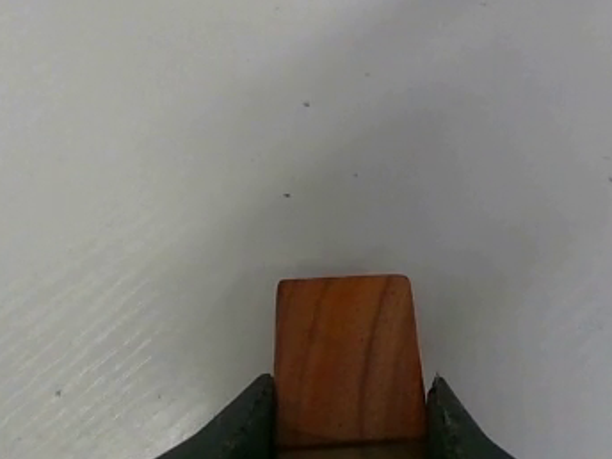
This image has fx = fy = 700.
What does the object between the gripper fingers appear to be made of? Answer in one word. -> Wood
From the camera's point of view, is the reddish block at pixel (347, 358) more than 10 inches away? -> no
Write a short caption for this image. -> Brown block between gripper fingers
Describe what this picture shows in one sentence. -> A reddish-brown wooden block sits between two dark gripper fingers at the bottom of the view, against a pale grey surface with a few dark specks.
